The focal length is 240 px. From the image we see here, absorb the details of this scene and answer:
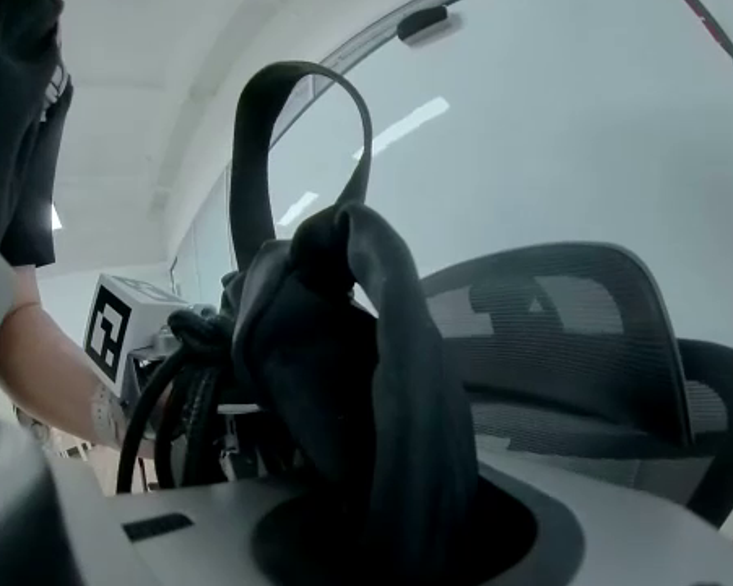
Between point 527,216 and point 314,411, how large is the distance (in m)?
0.37

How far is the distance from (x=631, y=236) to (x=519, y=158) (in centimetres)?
19.7

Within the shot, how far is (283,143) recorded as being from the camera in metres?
0.78

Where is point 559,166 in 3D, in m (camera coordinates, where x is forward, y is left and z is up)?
(0.266, -0.261, 0.193)

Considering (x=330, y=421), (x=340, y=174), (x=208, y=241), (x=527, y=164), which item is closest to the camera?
(x=330, y=421)

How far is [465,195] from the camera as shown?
1.221 ft

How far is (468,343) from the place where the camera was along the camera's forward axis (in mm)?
253

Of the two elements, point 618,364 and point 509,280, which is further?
point 509,280

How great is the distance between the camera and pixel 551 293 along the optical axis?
18.5 cm

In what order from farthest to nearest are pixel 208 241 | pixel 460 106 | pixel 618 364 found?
pixel 208 241 → pixel 460 106 → pixel 618 364

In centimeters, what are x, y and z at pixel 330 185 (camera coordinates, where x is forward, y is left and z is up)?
(60.8, 9.4, 26.7)

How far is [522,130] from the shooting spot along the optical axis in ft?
0.97

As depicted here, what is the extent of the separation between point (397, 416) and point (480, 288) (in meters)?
0.23

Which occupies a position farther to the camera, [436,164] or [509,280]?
[436,164]

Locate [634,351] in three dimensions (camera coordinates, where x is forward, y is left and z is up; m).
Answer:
(0.105, -0.186, -0.036)

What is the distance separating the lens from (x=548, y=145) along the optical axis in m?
0.27

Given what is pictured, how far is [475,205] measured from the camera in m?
0.36

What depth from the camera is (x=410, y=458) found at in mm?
54

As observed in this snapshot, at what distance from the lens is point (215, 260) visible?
85.08 inches

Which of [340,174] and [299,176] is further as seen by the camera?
[299,176]

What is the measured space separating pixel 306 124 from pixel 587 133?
713mm

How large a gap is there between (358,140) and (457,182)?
28.2 cm
